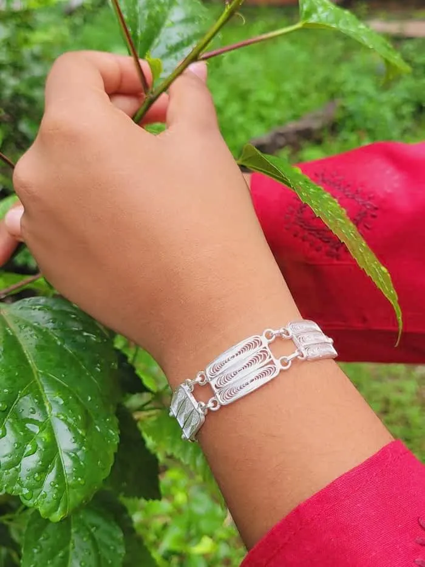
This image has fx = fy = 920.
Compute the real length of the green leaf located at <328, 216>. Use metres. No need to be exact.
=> 0.08
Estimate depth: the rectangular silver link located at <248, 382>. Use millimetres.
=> 301
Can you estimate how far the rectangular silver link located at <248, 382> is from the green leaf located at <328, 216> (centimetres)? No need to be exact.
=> 6
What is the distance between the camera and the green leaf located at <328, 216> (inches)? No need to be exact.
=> 12
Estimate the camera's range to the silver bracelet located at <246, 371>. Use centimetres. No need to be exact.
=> 30
